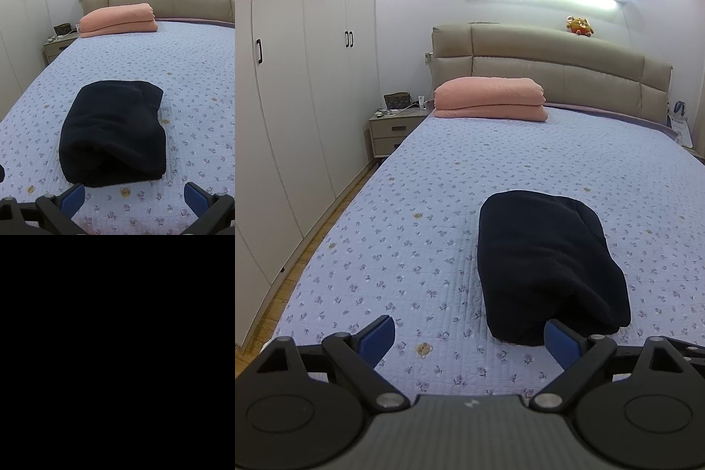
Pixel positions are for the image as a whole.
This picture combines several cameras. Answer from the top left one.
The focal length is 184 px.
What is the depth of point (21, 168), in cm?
41.3
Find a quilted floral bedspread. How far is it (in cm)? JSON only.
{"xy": [219, 79], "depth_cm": 67.1}
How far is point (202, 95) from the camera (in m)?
0.589
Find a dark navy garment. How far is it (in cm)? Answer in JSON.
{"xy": [114, 132], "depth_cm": 36.5}
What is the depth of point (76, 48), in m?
1.054
